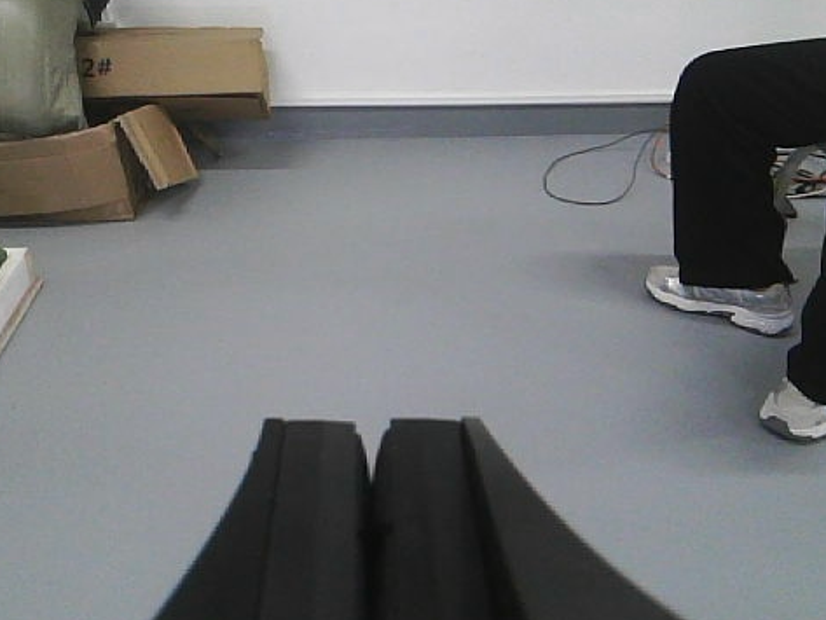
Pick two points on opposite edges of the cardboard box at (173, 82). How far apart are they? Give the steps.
True size ≈ 25.2 cm
Opposite edges: (173, 28), (173, 117)
Size in pixels = 117 - 28 = 89 px
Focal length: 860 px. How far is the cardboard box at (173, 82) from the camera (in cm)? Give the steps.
Distance from the camera = focal length × true size / size in pixels = 860 × 25.2 / 89 = 243.5 cm
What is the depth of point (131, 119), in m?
2.149
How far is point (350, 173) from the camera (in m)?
2.451
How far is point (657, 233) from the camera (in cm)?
212.1
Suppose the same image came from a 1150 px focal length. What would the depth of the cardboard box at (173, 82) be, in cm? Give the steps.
Distance from the camera = focal length × true size / size in pixels = 1150 × 25.2 / 89 = 325.6 cm
